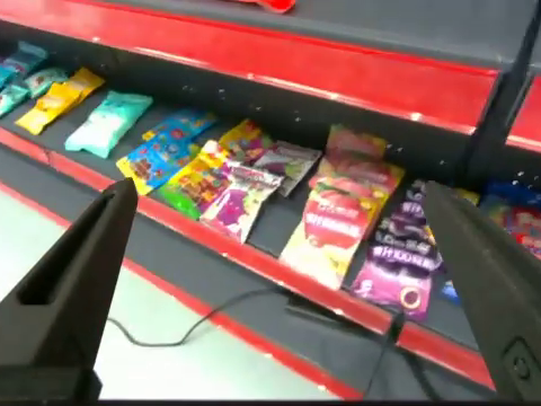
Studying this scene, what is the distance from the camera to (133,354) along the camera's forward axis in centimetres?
110.0

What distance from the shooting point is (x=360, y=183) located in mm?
657

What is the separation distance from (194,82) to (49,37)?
1.656ft

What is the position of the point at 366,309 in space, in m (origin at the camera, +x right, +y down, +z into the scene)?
(0.143, 0.159, 0.548)

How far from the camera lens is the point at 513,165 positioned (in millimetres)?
596

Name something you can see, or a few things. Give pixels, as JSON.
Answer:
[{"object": "black cable", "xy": [213, 312]}]

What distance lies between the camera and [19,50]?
3.442 feet

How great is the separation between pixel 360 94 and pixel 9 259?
1524mm

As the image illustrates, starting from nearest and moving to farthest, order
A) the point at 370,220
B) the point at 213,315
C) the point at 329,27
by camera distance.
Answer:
the point at 329,27, the point at 370,220, the point at 213,315

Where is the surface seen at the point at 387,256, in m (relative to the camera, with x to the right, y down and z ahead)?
(0.181, 0.084, 0.575)

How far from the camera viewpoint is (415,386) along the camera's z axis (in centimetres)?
82.4

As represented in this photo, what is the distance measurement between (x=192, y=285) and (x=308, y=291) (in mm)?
525

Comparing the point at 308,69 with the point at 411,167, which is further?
the point at 411,167

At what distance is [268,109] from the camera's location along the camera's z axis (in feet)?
2.629

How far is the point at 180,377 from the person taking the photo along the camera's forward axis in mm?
1048

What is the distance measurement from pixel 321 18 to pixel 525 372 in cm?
27.2

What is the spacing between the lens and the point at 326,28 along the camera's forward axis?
272 mm

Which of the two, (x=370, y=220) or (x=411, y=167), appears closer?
(x=370, y=220)
